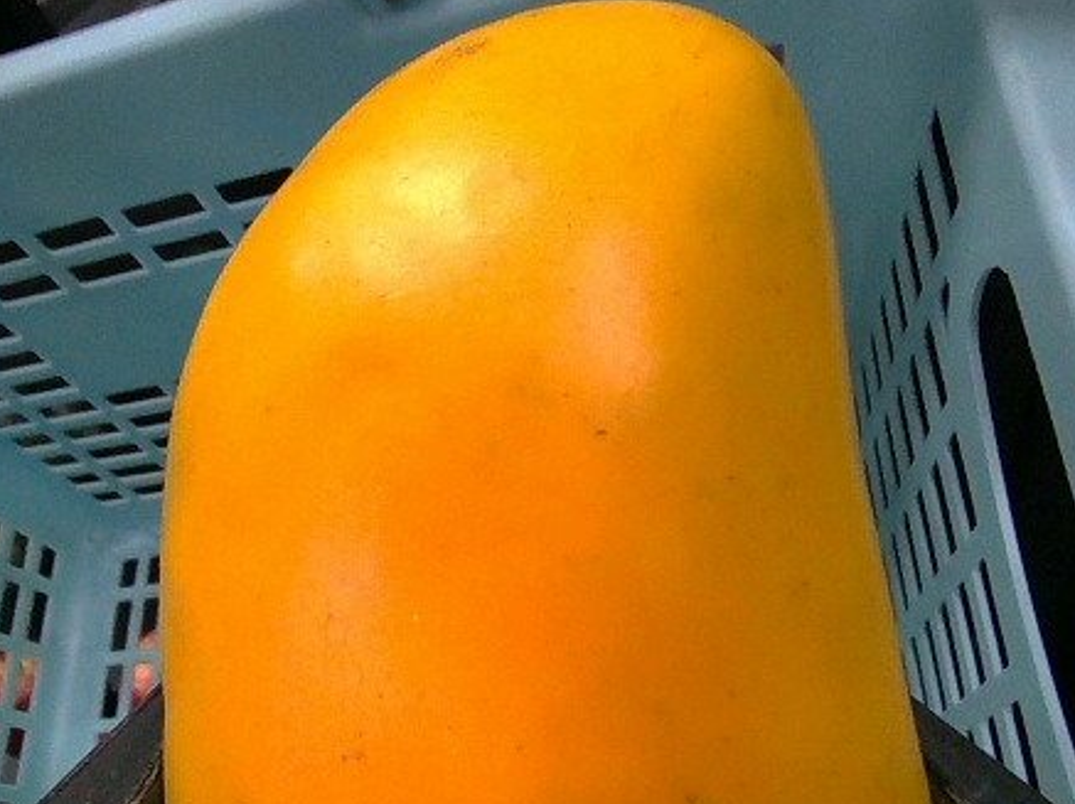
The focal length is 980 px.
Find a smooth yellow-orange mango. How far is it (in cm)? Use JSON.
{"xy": [542, 746], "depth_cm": 6.1}
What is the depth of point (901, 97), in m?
0.202
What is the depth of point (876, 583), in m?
0.073
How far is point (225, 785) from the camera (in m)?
0.067
